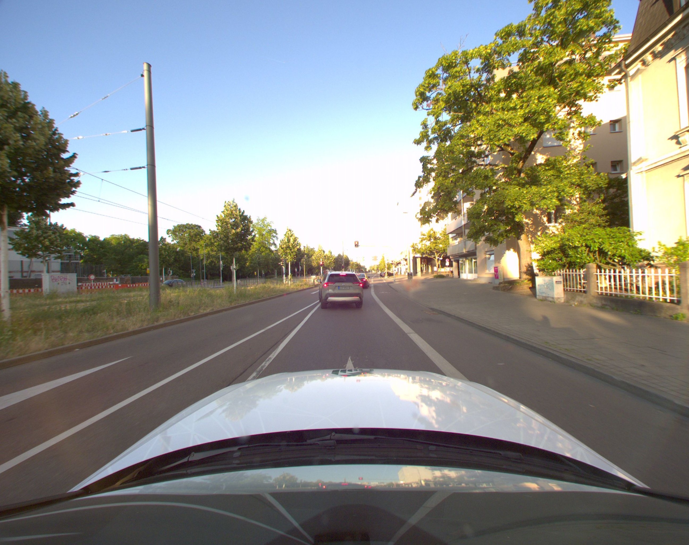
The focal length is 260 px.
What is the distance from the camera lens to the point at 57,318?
7.17 meters

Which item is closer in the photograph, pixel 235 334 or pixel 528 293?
pixel 235 334

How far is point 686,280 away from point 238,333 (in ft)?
35.2

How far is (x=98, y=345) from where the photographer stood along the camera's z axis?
5.72 metres

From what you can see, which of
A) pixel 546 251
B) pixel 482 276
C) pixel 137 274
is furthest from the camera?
pixel 137 274

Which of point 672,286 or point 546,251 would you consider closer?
point 672,286

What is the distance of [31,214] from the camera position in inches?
274

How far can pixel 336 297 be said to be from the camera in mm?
10537

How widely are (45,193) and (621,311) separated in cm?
1576

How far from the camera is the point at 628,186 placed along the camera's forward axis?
10594 mm

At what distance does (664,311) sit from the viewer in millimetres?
6264

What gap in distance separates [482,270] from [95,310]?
81.8ft

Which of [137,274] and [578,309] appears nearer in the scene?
[578,309]

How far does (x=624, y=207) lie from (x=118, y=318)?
71.2ft

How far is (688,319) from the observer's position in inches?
229

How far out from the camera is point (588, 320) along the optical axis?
653 cm

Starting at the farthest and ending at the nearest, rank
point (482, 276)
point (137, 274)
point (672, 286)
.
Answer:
point (137, 274), point (482, 276), point (672, 286)

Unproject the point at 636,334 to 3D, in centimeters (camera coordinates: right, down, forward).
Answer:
(568, 125, 510)

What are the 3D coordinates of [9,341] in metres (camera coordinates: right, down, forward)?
(-7.31, 1.49, 5.55)

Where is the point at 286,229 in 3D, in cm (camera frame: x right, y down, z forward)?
(-650, -422, 2662)

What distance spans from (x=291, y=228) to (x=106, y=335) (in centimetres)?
2150

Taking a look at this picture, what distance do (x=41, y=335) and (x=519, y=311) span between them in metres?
13.2

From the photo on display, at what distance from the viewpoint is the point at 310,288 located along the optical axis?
25.5m
